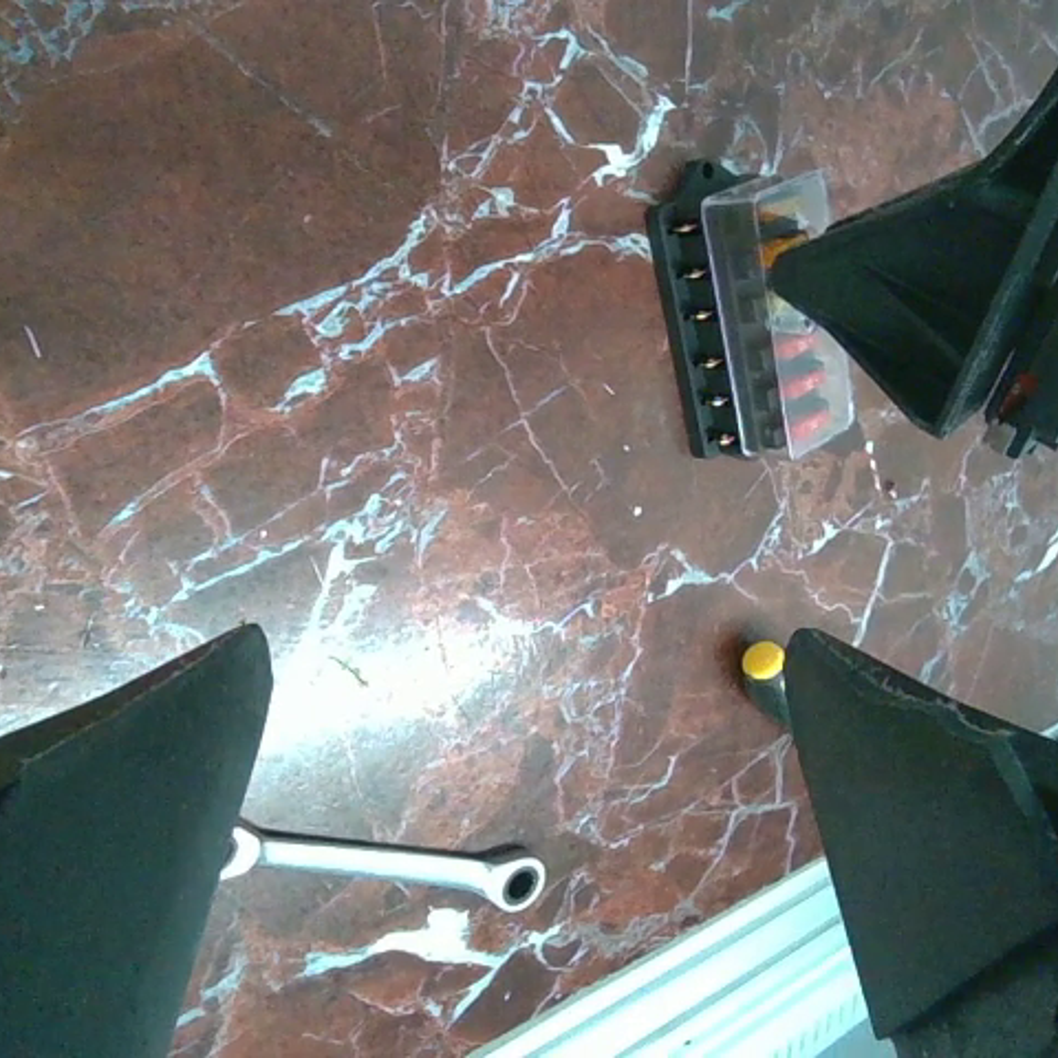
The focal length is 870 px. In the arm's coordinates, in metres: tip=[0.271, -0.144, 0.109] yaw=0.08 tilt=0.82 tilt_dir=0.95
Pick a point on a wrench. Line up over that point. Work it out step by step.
Wrench: at (510, 880)
Spot straight below the gripper: (271, 501)
Error right in the picture ≈ 0.071 m
Error up in the picture ≈ -0.151 m
Picture right, in the arm's axes = (cos(yaw), sin(yaw)) = (cos(0.08), sin(0.08)) = (0.997, 0.080)
Picture up, in the arm's axes = (-sin(yaw), cos(yaw)) = (-0.080, 0.997)
Move = error right × picture right + error up × picture up = 0.071 × (0.997, 0.080) + (-0.151) × (-0.080, 0.997) = (0.083, -0.145) m
New position = tip + move = (0.271, -0.144) + (0.083, -0.145) = (0.354, -0.289) m
Length of the move = √(0.083² + (-0.145)²) = 0.167 m
Lined up to begin with (within 0.02 m)? 0.167 ≥ 0.02, so no
